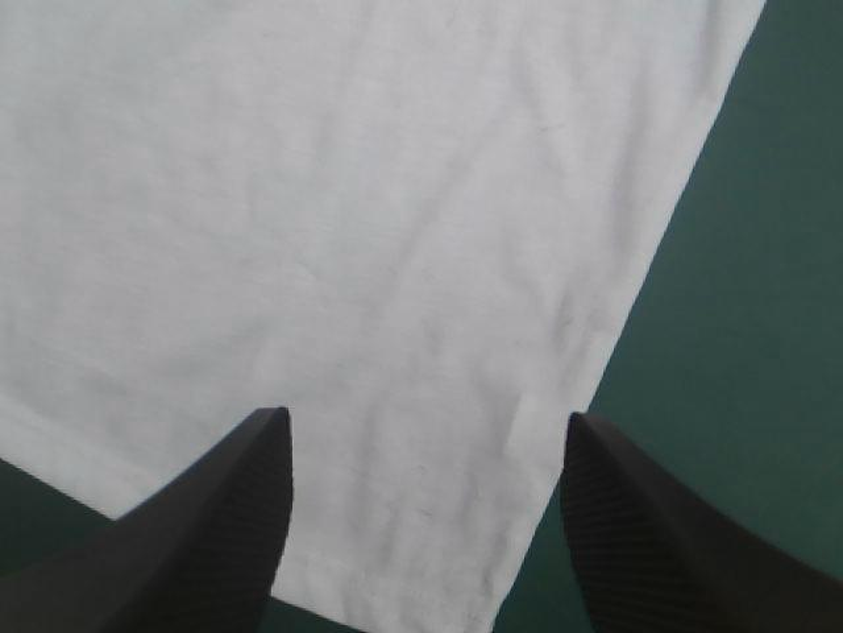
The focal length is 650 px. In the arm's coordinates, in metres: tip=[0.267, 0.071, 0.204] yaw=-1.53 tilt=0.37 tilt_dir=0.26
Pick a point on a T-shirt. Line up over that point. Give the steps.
T-shirt: at (370, 216)
Going straight down, the gripper lands at: (449, 373)
Gap right in the image ≈ -0.031 m
Gap up in the image ≈ 0.057 m
Image right, in the arm's axes = (cos(yaw), sin(yaw)) = (cos(-1.53), sin(-1.53)) = (0.041, -0.999)
Image up, in the arm's axes = (-sin(yaw), cos(yaw)) = (0.999, 0.041)
Move = gap right · image right + gap up · image up = -0.031 · (0.041, -0.999) + 0.057 · (0.999, 0.041) = (0.056, 0.033) m
Goal = tip + move = (0.267, 0.071) + (0.056, 0.033) = (0.323, 0.104) m
Length of the move = √(0.056² + 0.033²) = 0.065 m
Lined up to begin with (within 0.02 m)? 0.065 ≥ 0.02, so no
